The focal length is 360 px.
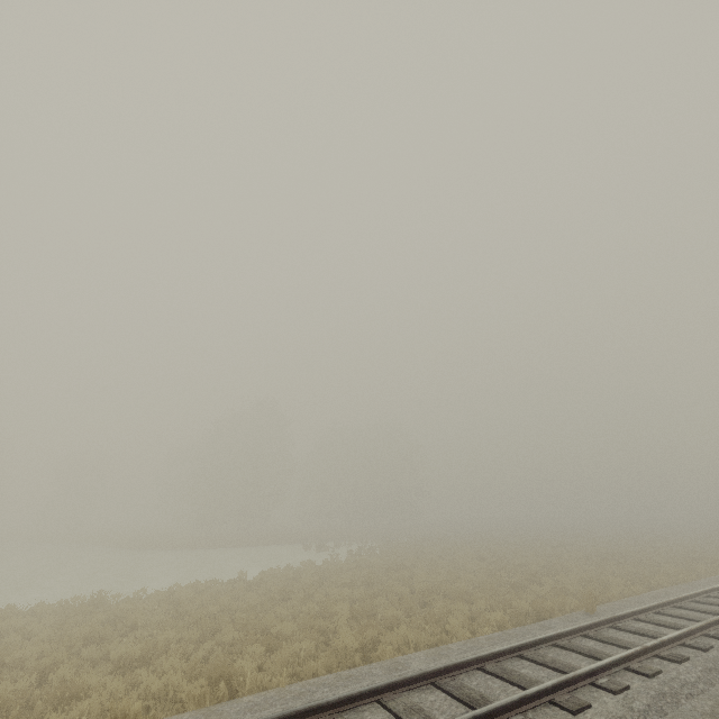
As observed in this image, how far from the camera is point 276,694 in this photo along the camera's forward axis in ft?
22.3

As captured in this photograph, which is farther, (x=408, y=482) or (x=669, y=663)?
(x=408, y=482)

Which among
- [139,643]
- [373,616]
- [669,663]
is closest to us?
[669,663]

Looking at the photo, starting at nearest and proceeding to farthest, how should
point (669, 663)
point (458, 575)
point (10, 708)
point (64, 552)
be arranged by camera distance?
1. point (10, 708)
2. point (669, 663)
3. point (458, 575)
4. point (64, 552)

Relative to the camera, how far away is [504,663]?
299 inches

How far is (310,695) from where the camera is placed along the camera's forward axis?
6723mm

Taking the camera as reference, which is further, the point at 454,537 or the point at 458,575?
the point at 454,537

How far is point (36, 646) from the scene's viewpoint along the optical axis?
9539 millimetres

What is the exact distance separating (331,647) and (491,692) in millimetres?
5074

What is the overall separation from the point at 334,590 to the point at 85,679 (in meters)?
9.27

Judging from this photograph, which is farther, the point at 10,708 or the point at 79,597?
the point at 79,597

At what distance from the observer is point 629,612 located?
33.2 feet

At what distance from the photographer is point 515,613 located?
38.0 ft

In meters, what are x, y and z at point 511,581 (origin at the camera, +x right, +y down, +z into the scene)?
(7.23, 10.54, 17.08)

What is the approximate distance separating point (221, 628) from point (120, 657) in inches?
120

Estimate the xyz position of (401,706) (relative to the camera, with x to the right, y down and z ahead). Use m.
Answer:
(0.70, 5.73, 5.94)

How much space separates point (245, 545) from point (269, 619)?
98.6 feet

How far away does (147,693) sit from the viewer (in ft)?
23.4

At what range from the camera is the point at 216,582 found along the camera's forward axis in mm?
17484
